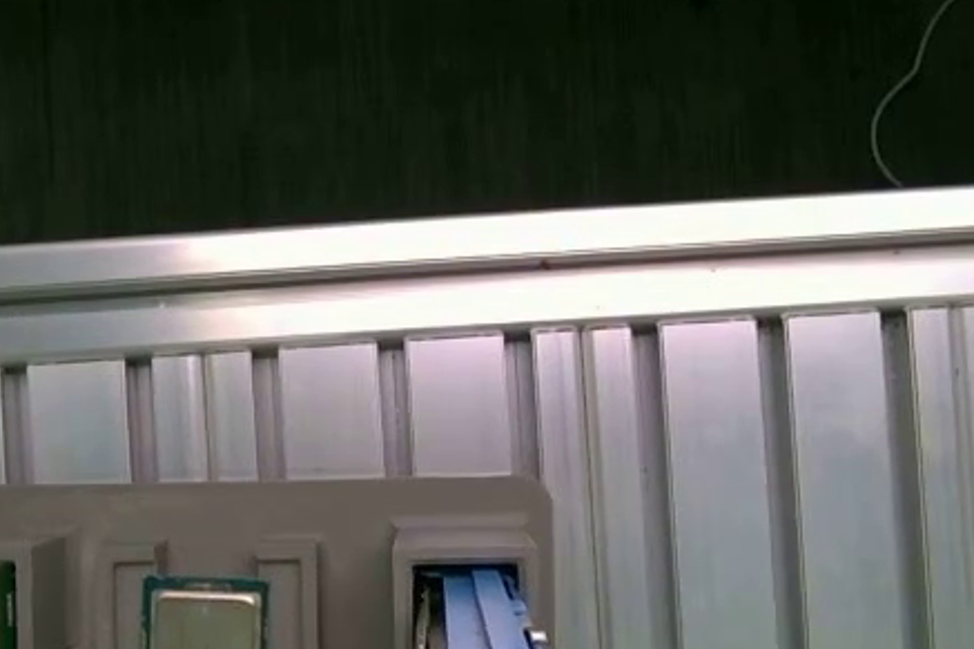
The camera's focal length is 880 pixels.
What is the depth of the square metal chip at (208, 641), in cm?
25.5
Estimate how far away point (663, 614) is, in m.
0.276
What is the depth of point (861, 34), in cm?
110.1
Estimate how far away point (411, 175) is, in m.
1.085
